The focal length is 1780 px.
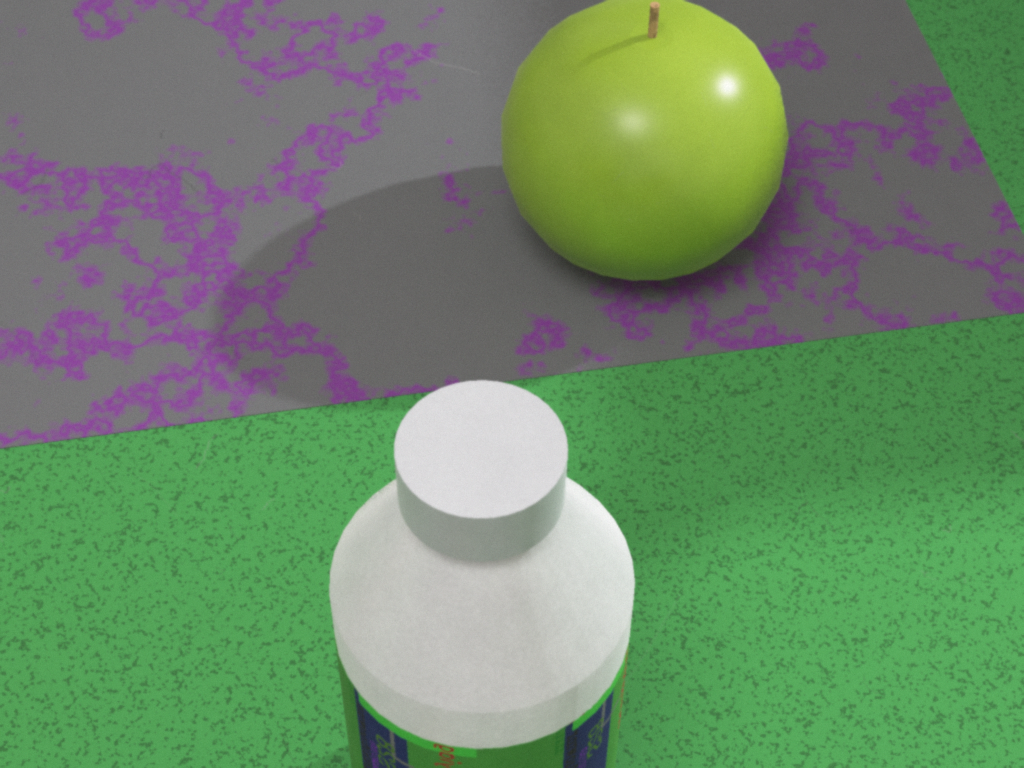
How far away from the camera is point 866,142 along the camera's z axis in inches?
21.77

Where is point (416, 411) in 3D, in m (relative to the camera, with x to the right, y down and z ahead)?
(-0.017, 0.005, 0.313)

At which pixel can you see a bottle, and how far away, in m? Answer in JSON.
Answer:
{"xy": [482, 596], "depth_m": 0.313}

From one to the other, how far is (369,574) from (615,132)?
177mm

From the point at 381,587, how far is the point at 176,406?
17.8 cm

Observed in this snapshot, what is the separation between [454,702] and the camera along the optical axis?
321mm

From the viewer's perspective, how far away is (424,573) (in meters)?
0.315

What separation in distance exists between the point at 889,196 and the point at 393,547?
0.271 m

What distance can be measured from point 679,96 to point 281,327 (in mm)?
130

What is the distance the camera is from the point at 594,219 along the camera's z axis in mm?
472

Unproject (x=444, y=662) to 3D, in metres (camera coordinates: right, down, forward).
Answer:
(-0.012, 0.050, 0.318)

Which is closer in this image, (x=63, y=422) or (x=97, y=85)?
(x=63, y=422)

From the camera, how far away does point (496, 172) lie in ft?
1.782

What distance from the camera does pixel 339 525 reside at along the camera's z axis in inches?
18.10

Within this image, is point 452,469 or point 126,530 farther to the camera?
point 126,530

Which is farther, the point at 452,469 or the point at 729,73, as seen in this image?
the point at 729,73

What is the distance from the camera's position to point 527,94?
0.478 meters

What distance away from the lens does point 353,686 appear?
34.0 centimetres
